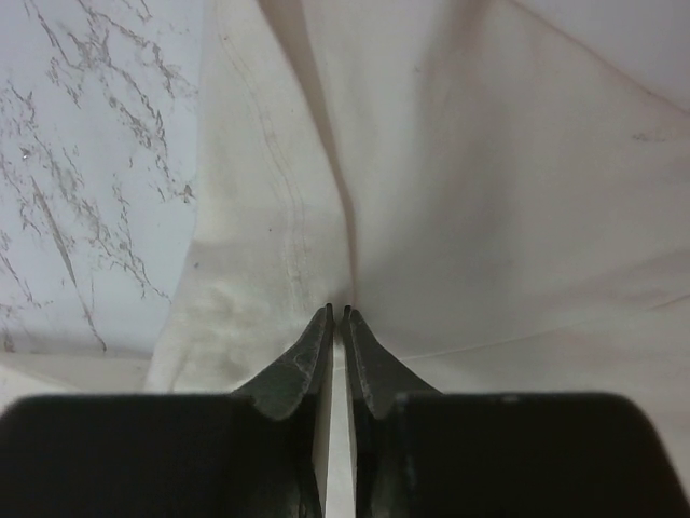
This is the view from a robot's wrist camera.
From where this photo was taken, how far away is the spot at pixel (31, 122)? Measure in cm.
18 cm.
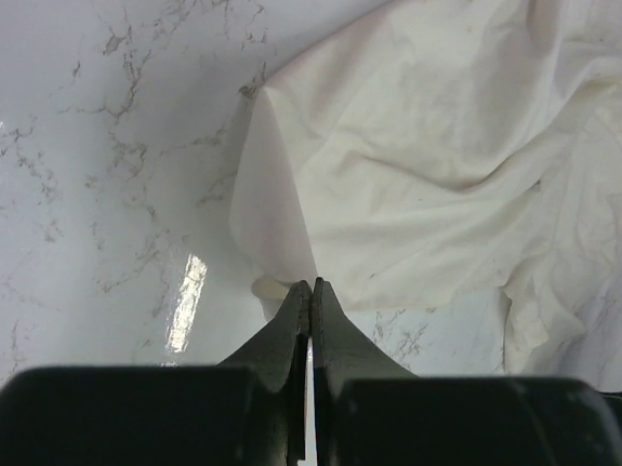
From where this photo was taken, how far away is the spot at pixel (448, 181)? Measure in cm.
35 cm.
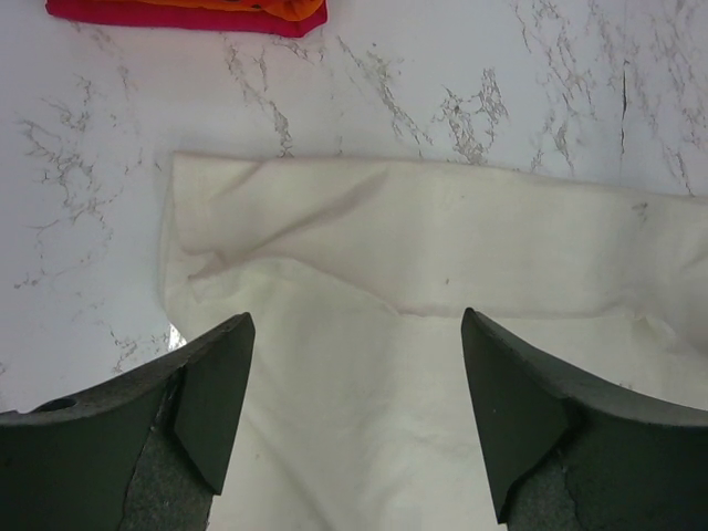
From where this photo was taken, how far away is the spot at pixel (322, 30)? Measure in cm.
35 cm.
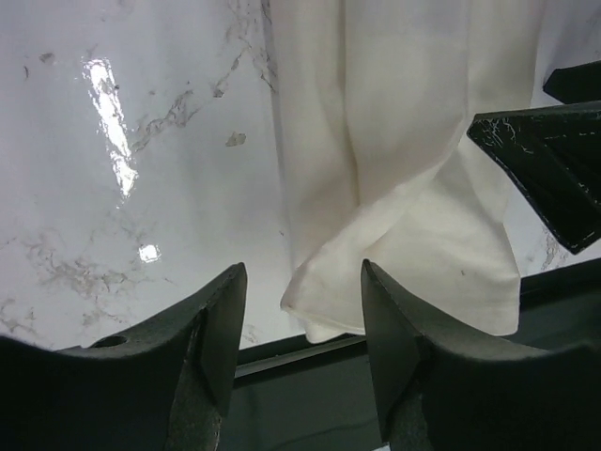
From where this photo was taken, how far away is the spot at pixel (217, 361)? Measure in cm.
10 cm.
